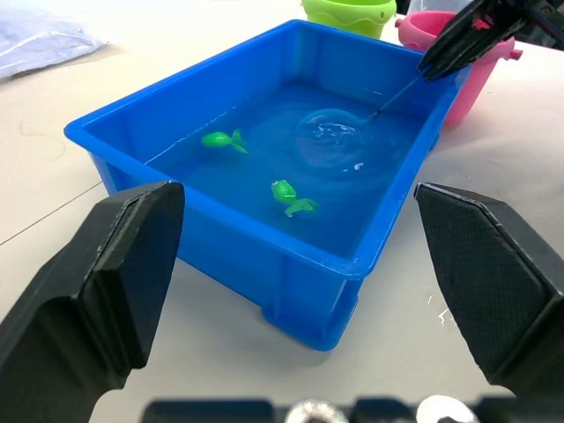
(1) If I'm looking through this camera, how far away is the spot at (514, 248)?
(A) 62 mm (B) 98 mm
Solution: (A) 62 mm
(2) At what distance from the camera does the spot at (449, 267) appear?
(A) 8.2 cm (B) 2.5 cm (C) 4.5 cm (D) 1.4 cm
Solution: (A) 8.2 cm
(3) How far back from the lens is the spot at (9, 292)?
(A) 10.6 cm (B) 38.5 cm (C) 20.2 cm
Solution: (C) 20.2 cm
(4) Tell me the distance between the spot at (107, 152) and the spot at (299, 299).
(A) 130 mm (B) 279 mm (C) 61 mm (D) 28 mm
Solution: (A) 130 mm
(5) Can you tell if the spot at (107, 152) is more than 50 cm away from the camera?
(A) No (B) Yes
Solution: (A) No
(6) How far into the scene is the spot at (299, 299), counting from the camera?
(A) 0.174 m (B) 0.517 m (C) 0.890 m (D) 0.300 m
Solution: (A) 0.174 m
